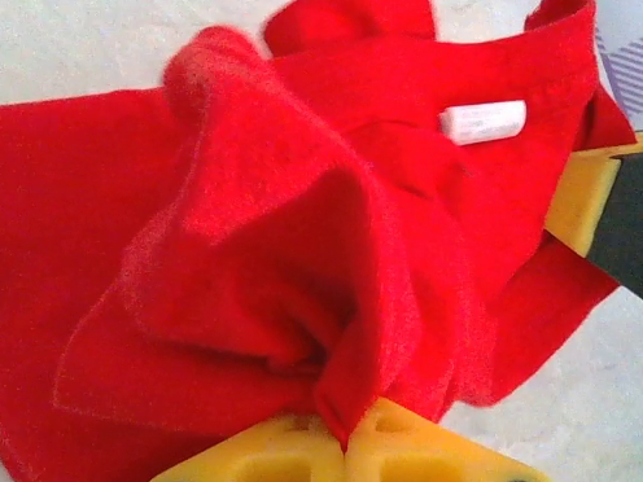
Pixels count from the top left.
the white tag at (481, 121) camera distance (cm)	14.0
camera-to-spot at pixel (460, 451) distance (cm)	7.0
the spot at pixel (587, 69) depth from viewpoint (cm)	15.4
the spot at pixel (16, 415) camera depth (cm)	11.9
